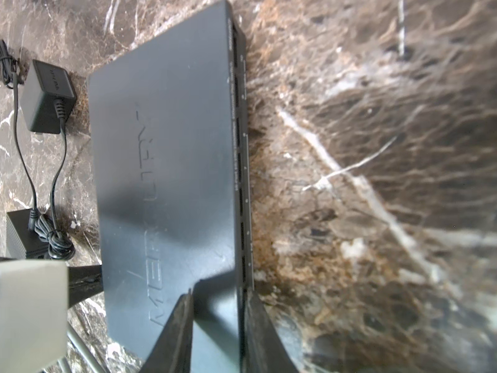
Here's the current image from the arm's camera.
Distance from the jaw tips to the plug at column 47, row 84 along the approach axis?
132 mm
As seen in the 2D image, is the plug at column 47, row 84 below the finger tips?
no
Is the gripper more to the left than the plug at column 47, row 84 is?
no
